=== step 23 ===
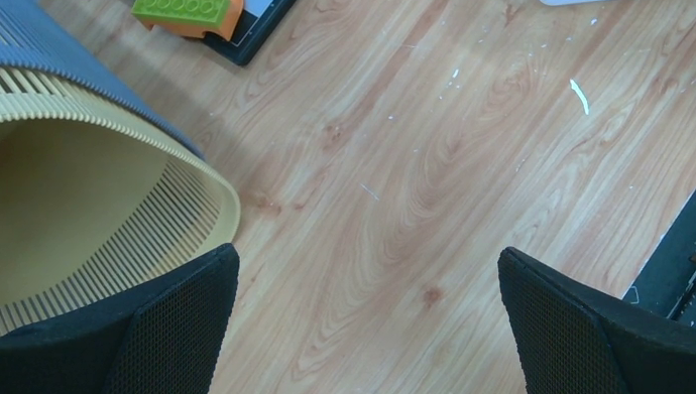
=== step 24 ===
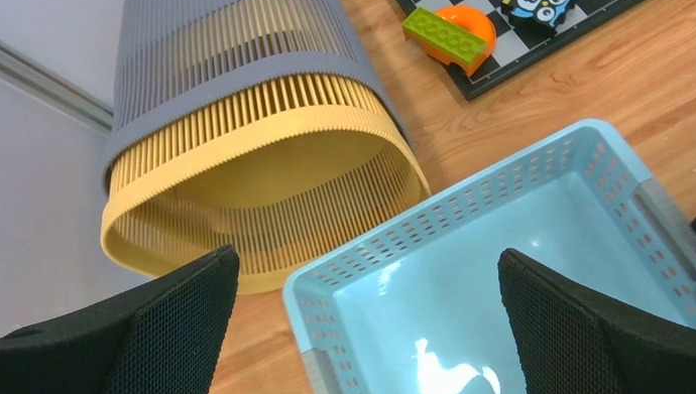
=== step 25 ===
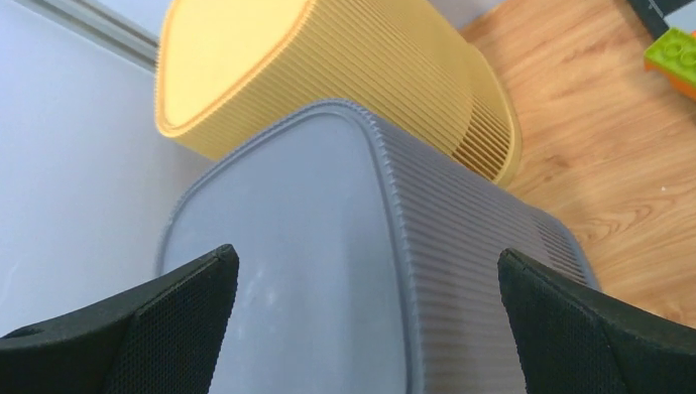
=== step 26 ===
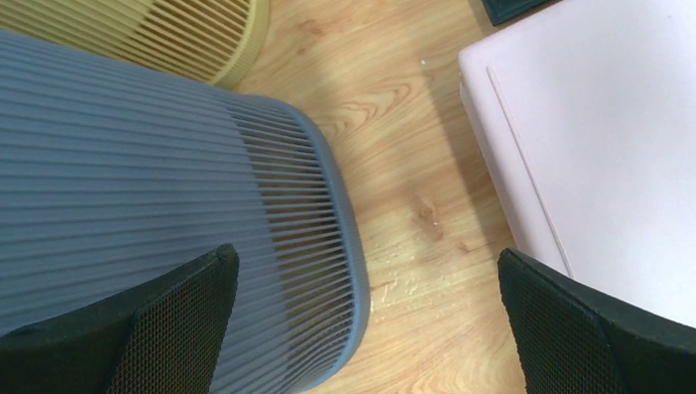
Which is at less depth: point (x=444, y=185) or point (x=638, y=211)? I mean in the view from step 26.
point (x=638, y=211)
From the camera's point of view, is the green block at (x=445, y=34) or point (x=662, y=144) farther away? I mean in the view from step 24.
the green block at (x=445, y=34)
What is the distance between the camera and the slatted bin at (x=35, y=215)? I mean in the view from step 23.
44.6cm
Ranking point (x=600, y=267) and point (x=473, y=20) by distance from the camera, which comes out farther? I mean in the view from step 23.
point (x=473, y=20)
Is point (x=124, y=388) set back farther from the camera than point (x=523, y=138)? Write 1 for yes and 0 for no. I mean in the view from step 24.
0
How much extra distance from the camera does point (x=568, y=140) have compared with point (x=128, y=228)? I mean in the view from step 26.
3.9cm
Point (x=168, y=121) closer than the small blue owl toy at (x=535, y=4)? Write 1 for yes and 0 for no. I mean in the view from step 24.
1
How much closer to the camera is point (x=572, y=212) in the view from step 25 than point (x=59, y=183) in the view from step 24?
12.3cm
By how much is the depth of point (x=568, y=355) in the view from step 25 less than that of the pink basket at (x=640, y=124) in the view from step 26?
10.2cm
